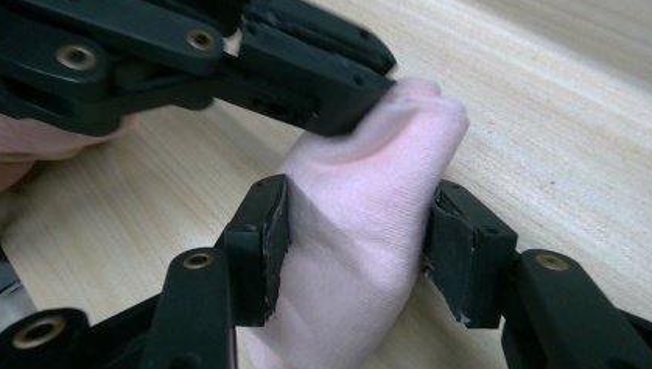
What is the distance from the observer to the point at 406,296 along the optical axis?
0.272 feet

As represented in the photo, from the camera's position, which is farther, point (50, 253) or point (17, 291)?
point (17, 291)

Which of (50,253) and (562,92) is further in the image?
(50,253)

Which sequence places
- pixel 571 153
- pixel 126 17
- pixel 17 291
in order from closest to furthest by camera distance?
pixel 126 17 < pixel 571 153 < pixel 17 291

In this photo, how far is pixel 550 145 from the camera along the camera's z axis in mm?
112

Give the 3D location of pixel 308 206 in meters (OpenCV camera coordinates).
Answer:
(-0.004, 0.006, 0.087)

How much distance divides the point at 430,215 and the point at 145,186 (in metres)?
0.12

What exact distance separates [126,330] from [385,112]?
0.07 m

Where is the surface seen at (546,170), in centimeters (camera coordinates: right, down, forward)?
(7.3, -0.5, 11.1)

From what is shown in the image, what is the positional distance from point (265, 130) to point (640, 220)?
0.13 metres

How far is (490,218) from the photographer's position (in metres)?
0.07

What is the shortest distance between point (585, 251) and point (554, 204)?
0.052 feet

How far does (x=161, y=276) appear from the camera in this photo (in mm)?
130

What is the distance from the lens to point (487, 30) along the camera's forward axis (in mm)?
129

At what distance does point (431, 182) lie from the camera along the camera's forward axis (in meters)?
0.08

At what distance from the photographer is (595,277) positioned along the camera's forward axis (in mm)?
99

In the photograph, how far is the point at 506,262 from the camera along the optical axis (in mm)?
64

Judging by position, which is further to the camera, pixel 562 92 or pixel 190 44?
pixel 562 92

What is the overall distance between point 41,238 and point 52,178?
0.093 ft

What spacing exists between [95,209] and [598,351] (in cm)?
17.1

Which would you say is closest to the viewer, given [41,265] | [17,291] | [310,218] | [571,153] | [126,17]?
[126,17]

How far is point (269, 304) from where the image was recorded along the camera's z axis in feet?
0.23

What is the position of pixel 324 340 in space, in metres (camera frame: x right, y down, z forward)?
(0.000, 0.041, 0.088)
